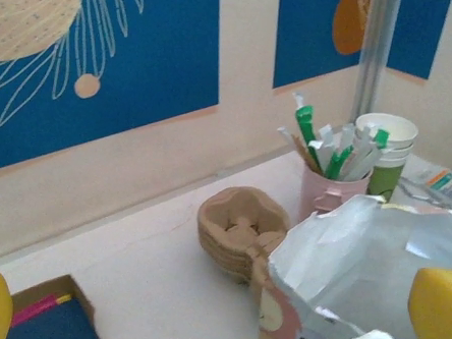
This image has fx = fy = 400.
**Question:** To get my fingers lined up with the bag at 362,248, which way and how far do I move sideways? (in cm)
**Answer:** Centering the tool tip on the bag at 362,248 calls for a sideways translation of 11.2 centimetres right.

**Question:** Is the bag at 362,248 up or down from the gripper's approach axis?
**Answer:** For pointing at the bag at 362,248, the required vertical shift in the gripper's own frame is down.

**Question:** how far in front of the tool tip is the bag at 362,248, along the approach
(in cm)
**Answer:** The approach depth from the fingertips to the bag at 362,248 is about 15.5 centimetres.

